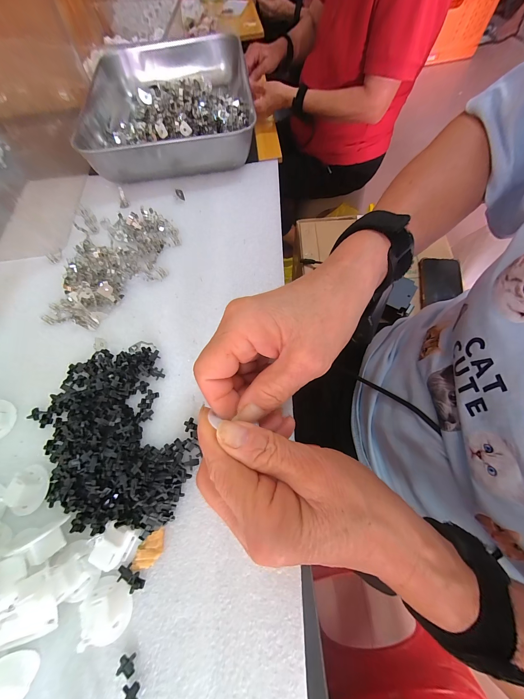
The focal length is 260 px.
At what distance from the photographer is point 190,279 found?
0.251 meters

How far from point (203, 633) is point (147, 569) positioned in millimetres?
51

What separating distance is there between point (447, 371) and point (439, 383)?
14mm

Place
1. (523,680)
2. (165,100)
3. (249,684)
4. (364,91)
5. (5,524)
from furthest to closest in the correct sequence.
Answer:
1. (364,91)
2. (165,100)
3. (5,524)
4. (249,684)
5. (523,680)

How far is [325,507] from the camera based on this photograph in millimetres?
119

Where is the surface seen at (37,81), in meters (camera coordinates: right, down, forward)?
(-0.327, -0.390, 0.372)

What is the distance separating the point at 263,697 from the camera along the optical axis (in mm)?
145

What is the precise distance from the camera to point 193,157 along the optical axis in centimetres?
28.1

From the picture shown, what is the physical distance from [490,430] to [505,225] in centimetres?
19.0

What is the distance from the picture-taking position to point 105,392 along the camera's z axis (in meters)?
0.205

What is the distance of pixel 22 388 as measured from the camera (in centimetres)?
22.0

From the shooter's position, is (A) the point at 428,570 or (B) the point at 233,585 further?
(B) the point at 233,585

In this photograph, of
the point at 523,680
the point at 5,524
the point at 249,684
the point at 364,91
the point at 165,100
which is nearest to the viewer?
the point at 523,680

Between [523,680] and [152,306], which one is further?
[152,306]

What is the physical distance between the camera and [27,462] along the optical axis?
0.196 metres

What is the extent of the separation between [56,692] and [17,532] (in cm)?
9.3

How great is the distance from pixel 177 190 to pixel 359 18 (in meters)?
0.798

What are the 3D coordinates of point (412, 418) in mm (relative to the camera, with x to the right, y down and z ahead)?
(150, 69, 255)

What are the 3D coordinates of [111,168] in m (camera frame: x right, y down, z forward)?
(-0.165, -0.199, 0.281)

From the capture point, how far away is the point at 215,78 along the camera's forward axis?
0.381 metres

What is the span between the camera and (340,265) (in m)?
0.162

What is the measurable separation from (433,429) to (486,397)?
67 mm

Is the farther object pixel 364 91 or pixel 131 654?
pixel 364 91
